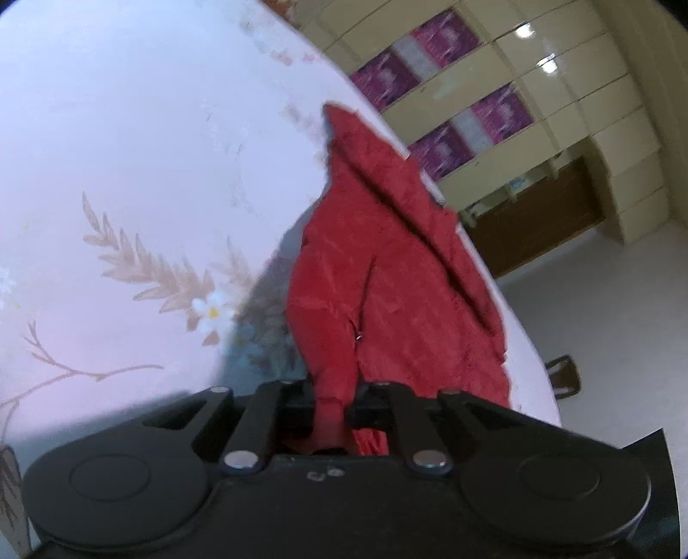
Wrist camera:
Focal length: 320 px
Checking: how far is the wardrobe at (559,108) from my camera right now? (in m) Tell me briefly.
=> Seen from the camera, the wardrobe at (559,108) lies at a depth of 1.7 metres.
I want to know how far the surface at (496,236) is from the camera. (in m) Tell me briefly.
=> The distance between the lens and the surface at (496,236) is 3.0 metres.
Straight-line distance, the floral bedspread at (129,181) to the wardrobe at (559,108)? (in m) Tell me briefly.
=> The floral bedspread at (129,181) and the wardrobe at (559,108) sit about 2.8 metres from each other.
